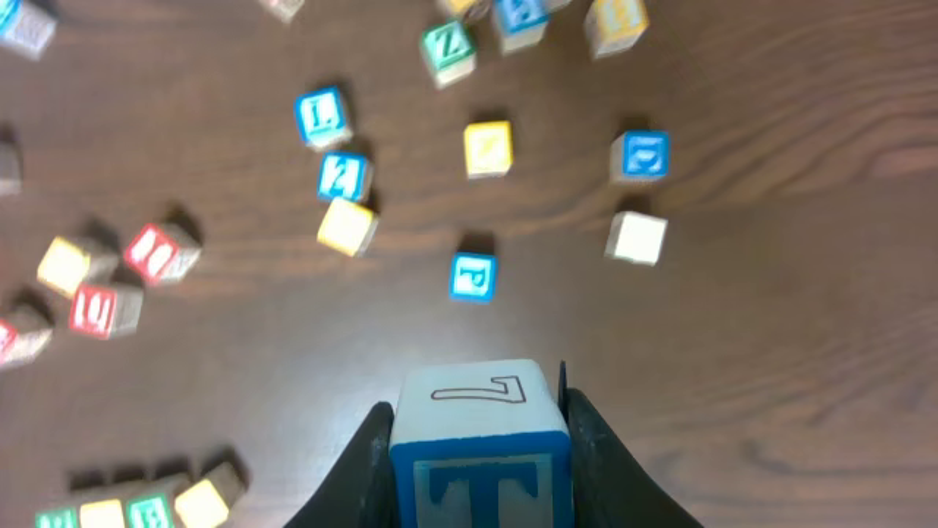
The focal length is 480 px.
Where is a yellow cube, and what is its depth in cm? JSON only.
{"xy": [490, 159], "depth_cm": 33.1}
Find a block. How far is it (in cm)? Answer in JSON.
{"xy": [479, 437], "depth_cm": 7.4}
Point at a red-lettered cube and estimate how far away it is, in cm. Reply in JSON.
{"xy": [164, 251], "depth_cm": 33.3}
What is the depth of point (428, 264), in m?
0.363
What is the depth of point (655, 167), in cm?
32.8
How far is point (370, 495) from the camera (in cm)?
6.6
